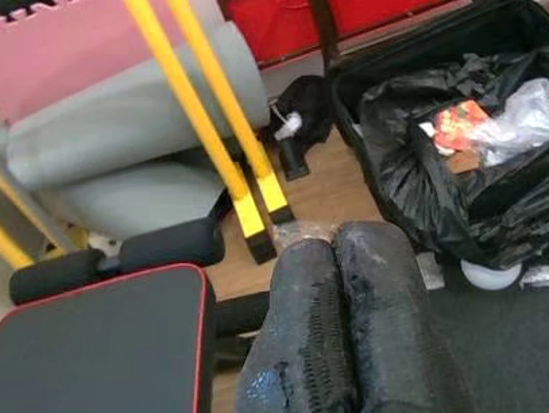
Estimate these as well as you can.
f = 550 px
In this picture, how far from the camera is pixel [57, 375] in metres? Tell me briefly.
Estimated at 0.586 m.

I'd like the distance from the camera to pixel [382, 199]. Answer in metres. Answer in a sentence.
I'd estimate 0.964 m.

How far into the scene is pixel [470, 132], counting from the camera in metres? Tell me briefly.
Maybe 1.050 m.

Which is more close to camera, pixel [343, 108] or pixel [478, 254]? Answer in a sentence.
Pixel [478, 254] sits closer.

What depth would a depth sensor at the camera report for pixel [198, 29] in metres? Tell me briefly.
Depth: 1.099 m.

